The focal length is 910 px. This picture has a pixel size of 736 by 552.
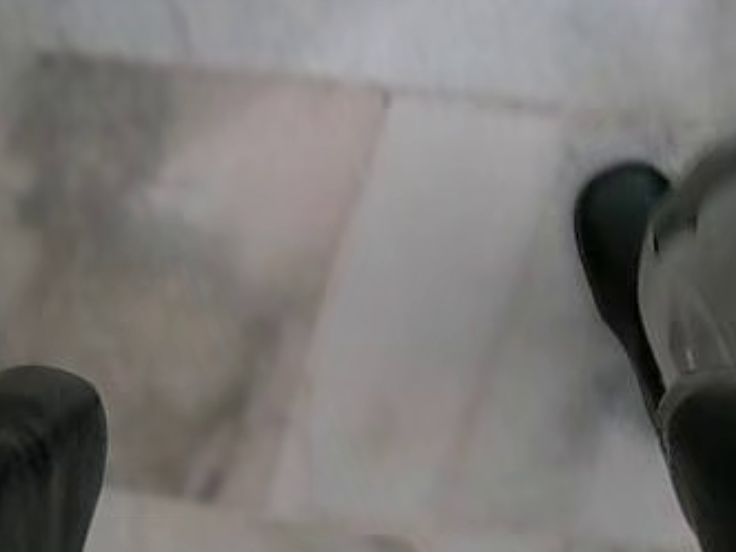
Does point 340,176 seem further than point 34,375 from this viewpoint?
Yes

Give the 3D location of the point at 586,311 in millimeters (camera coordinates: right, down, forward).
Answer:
(140, 24, 588)

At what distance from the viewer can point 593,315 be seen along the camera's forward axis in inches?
23.14

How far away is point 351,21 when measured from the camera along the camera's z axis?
57.3cm

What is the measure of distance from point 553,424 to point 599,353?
0.186ft

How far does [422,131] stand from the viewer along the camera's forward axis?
1.902 feet

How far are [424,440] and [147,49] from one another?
0.313 m

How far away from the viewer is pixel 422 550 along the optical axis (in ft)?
2.059

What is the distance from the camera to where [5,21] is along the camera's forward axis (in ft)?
1.931

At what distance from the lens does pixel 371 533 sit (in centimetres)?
62.8

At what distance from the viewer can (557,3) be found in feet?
1.849

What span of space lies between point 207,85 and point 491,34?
0.180m

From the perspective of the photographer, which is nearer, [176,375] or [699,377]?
[699,377]

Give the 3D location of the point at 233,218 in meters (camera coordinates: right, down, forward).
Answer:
(-0.088, -0.037, 0.598)

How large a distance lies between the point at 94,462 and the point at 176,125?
516 mm

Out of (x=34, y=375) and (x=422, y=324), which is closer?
(x=34, y=375)

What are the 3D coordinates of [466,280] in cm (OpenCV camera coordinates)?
(6.4, 0.4, 59.1)

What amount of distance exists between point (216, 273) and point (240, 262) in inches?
0.73

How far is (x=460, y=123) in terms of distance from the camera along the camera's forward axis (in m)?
0.577

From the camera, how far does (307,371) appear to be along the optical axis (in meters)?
0.611

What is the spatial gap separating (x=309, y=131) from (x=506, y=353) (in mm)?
192
